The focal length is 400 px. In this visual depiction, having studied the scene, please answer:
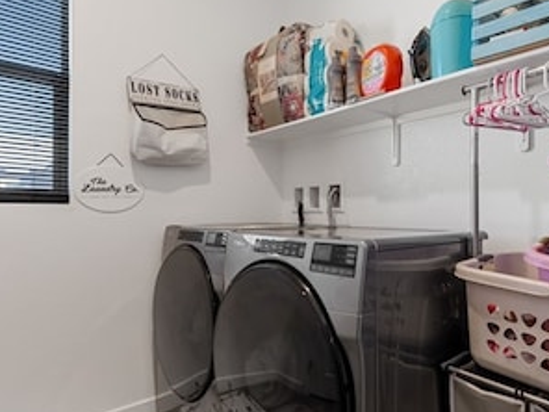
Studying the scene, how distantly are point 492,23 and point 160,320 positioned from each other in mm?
1809

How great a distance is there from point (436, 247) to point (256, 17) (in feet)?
6.39

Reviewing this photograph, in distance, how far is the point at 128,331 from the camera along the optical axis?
205cm

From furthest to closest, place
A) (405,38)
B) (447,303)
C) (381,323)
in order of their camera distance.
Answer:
(405,38) → (447,303) → (381,323)

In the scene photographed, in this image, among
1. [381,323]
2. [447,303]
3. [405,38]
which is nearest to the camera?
[381,323]

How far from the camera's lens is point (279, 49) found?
2099 millimetres

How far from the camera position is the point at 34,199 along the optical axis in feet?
6.09

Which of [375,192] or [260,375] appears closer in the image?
[260,375]

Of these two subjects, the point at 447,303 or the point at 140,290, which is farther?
the point at 140,290

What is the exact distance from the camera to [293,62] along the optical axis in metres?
2.05

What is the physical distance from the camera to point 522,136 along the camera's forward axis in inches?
53.7

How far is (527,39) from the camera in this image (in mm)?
1069

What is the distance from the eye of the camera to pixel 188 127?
7.02 ft

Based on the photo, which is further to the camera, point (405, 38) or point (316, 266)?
point (405, 38)

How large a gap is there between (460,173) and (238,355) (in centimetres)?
111

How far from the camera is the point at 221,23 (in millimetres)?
2373

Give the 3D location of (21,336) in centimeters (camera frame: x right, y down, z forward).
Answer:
(-102, 55, 181)

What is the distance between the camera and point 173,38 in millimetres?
2214

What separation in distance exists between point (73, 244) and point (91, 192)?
25 cm

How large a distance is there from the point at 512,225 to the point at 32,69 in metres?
2.08

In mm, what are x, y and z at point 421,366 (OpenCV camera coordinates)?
(428, 456, 1071)

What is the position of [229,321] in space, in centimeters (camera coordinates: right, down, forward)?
(-13, 38, 132)

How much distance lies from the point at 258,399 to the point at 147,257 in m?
1.11
